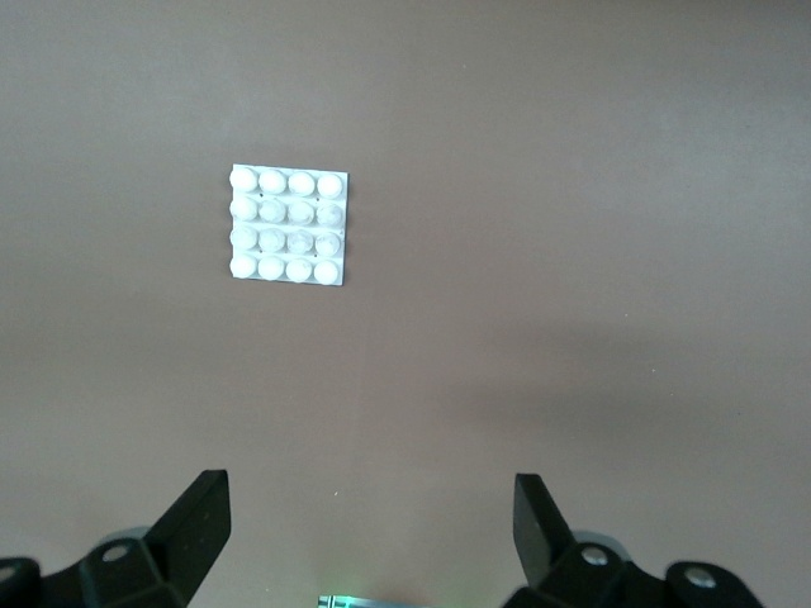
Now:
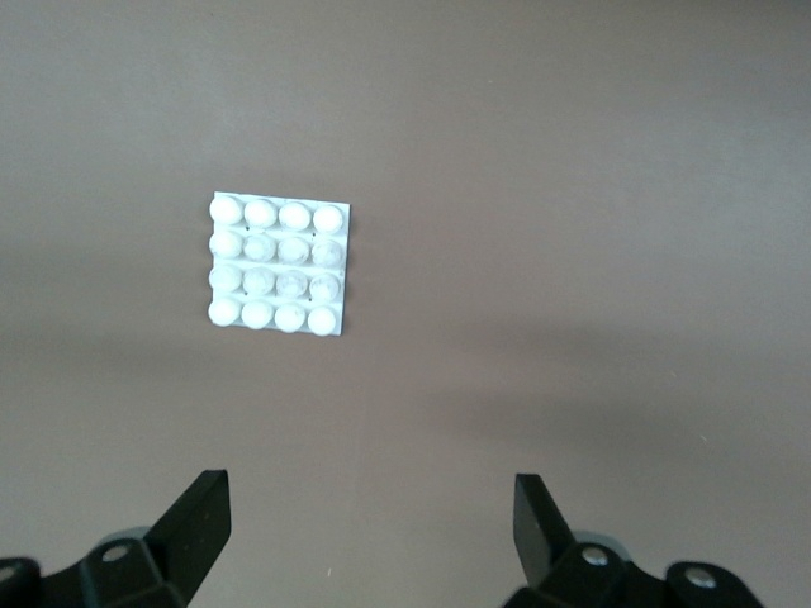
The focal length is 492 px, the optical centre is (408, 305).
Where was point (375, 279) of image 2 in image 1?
[370, 237]
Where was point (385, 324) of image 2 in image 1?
[380, 276]
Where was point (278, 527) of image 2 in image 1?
[290, 455]
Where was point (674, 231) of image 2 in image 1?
[624, 192]
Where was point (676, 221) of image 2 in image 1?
[624, 183]
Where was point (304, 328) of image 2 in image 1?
[311, 279]
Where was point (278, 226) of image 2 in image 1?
[287, 192]
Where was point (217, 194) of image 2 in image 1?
[235, 166]
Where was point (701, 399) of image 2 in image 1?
[650, 337]
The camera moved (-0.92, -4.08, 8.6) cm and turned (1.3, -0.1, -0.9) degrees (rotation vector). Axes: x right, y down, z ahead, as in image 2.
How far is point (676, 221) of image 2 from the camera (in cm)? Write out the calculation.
In image 1: (624, 183)
Lens distortion: small
Corrected for the turn = (624, 183) rotated by (-1.3, 0.1, 0.9) degrees = (626, 198)
Disparity in x = 626 - 676 = -50 px
Pixels from centre = 626 - 408 = 218 px
Depth = (focal length * move right - pixels from centre * move ahead) / disparity = (492 * (-0.92) - 218 * 8.6) / (-50) = (-452.64 - 1874.8) / (-50) = -2327.44 / (-50) = 46.5 cm
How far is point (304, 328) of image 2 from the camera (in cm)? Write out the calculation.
In image 1: (311, 279)
Lens distortion: small
Corrected for the turn = (311, 279) rotated by (-1.3, 0.1, 0.9) degrees = (312, 289)
Disparity in y = 289 - 328 = -39 px
Pixels from centre = 289 - 305 = -16 px
Depth = (focal length * move down - pixels from centre * move ahead) / disparity = (492 * (-4.08) - (-16) * 8.6) / (-39) = (-2007.36 - (-137.6)) / (-39) = -1869.76 / (-39) = 47.9 cm
